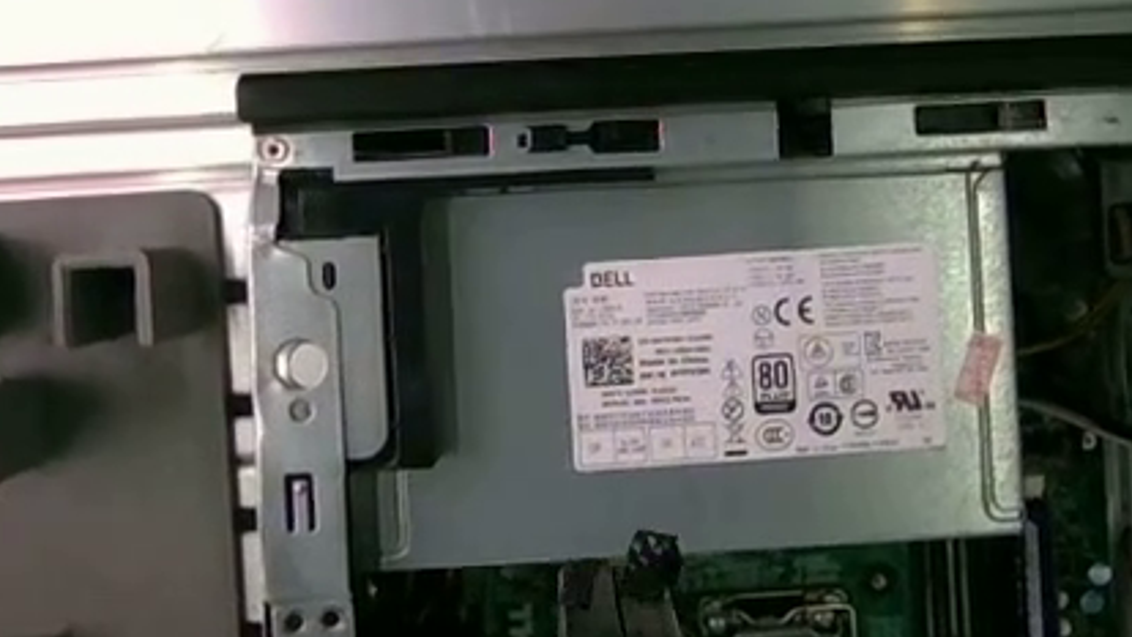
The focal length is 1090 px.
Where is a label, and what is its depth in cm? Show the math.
Pixel: (797, 351)
Edge pixels: (570, 369), (936, 345)
Size in the image = √((936 - 570)² + (369 - 345)²) = 367 px
True size ≈ 7.6 cm
Distance from the camera = focal length × true size / size in the image = 1090 × 7.6 / 367 = 22.6 cm
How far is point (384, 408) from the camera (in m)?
0.209
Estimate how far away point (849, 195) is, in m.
0.222
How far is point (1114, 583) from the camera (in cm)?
36.3
